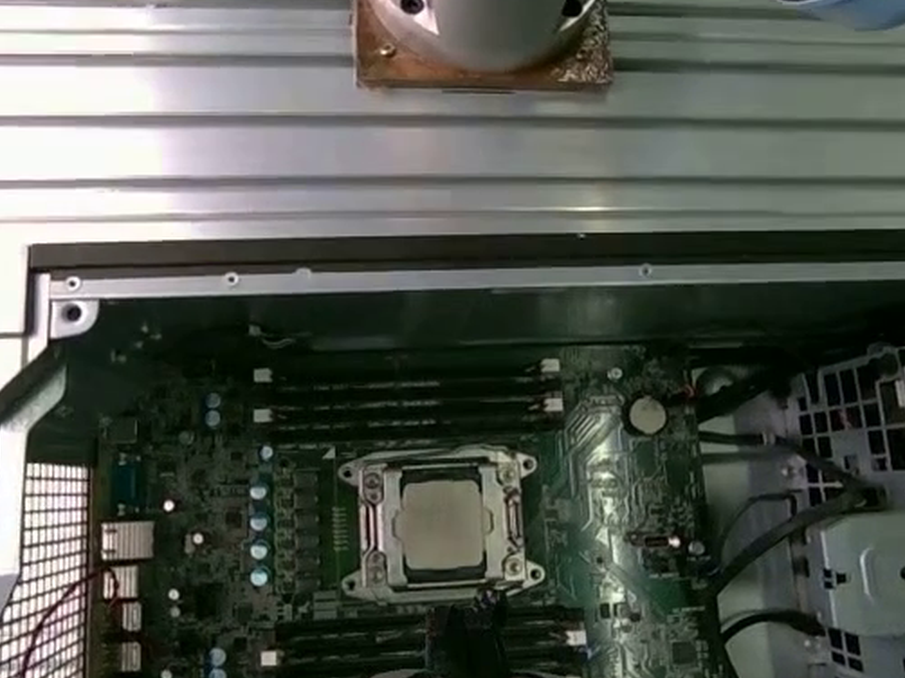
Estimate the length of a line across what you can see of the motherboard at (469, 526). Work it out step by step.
Real size ≈ 30.4 cm
Edges: (101, 549), (704, 512)
Size in the image = sqrt((704 - 101)^2 + (549 - 512)^2) = 604 px
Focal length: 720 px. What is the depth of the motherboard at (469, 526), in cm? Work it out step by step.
Distance from the camera = focal length * real size / size in the image = 720 * 30.4 / 604 = 36.2 cm
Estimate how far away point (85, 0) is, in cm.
43.3
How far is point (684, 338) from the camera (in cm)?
39.1
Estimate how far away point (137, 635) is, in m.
0.335
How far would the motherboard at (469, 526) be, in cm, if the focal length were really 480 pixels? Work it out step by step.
Distance from the camera = focal length * real size / size in the image = 480 * 30.4 / 604 = 24.2 cm
